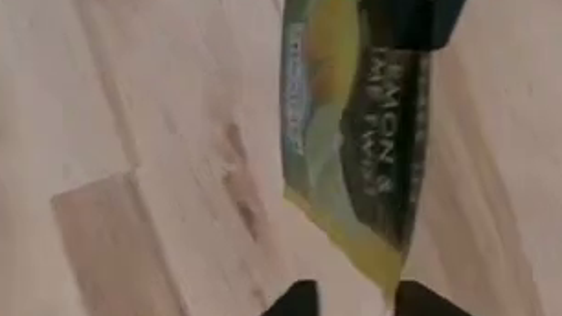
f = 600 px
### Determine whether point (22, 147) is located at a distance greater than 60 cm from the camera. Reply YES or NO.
NO

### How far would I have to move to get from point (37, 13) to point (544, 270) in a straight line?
24.4 cm

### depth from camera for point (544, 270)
23.7 cm

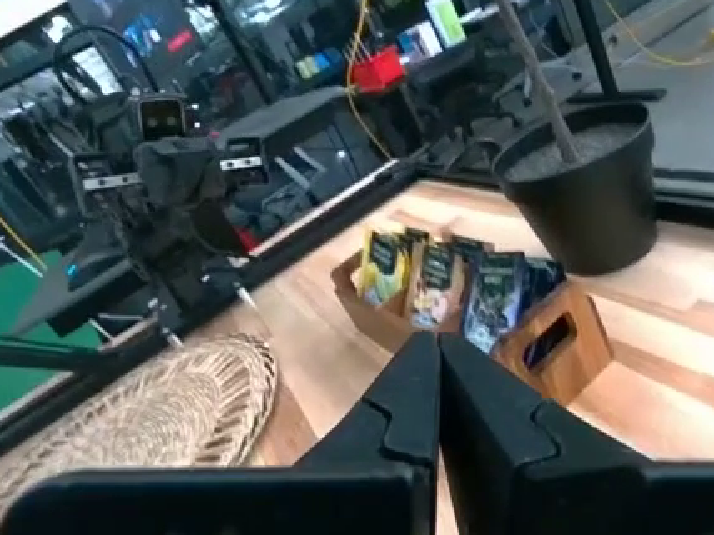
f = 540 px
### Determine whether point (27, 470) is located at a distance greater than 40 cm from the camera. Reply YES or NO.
YES

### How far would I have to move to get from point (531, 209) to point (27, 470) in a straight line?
58.0 cm

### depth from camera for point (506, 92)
302.2 cm

